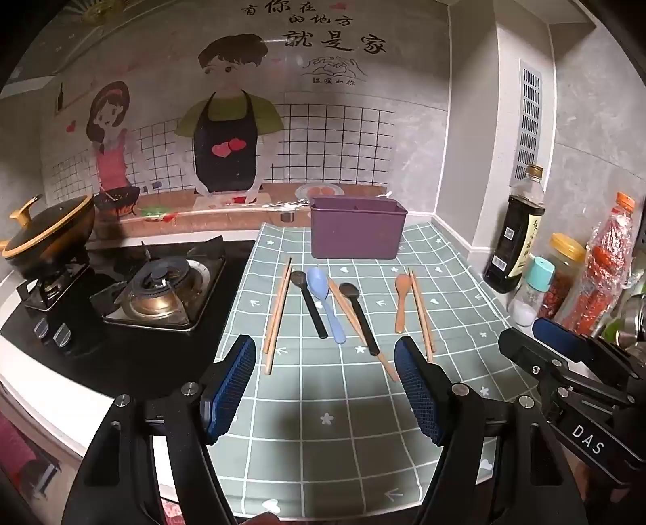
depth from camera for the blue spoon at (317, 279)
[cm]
about 41.0 centimetres
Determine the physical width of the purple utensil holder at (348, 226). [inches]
about 7.1 inches
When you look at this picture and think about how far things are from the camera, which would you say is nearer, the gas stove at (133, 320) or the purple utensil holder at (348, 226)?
the gas stove
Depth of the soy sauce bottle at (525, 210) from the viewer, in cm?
about 32.5 centimetres
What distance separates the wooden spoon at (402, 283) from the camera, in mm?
about 427 millimetres
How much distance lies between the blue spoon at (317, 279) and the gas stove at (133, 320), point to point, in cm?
about 31.7 centimetres
